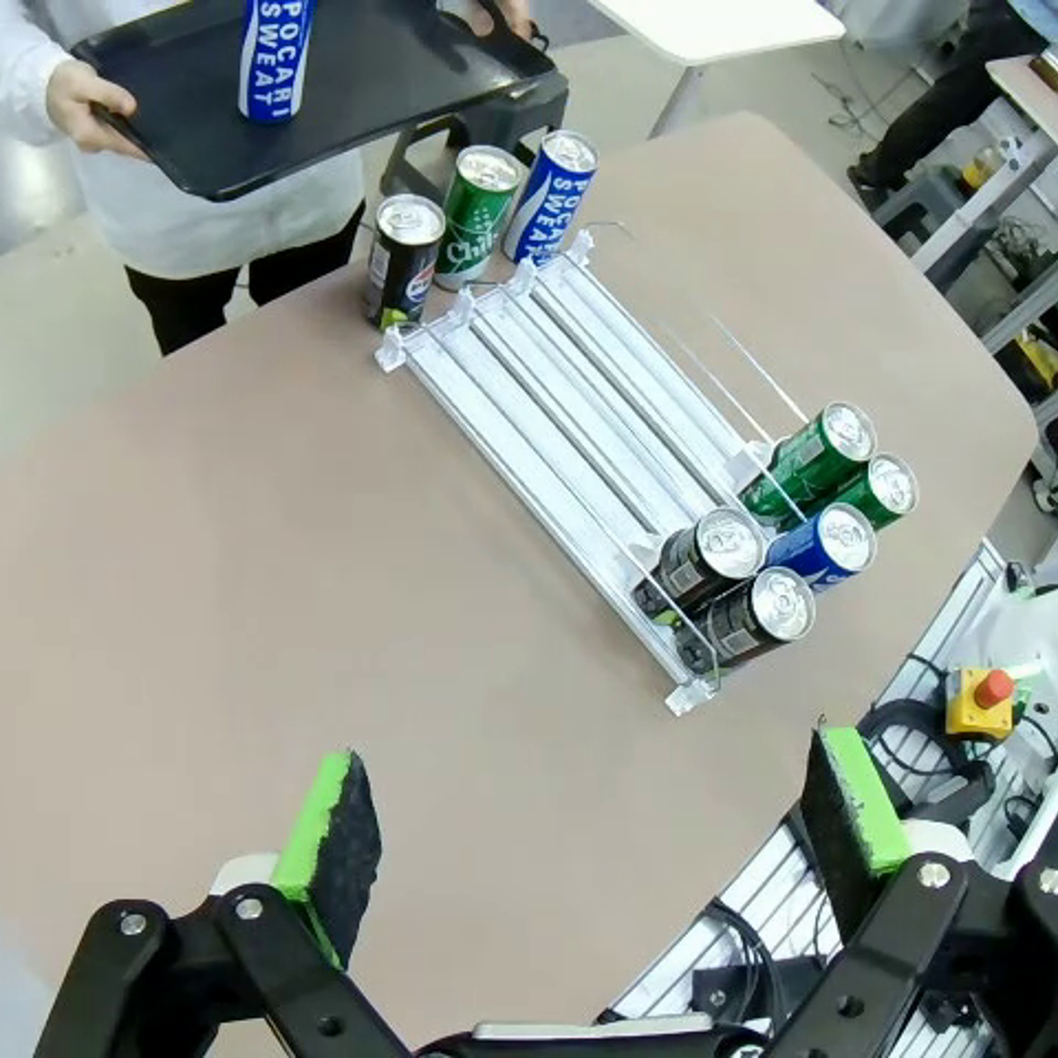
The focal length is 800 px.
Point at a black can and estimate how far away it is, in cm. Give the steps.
Position in the image: (408, 219)
Endpoints: (371, 257), (432, 268)
Span in the image = sqrt((432 - 371)**2 + (268 - 257)**2) = 62 px
Real span ~ 4.8 cm
Depth = focal length * real span / span in the image = 800 * 4.8 / 62 = 61.9 cm
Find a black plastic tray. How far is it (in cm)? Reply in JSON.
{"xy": [393, 65], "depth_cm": 62.4}
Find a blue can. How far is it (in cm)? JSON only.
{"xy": [287, 45], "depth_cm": 50.1}
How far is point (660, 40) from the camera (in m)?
0.994
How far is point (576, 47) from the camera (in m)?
2.397
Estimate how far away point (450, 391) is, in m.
0.641
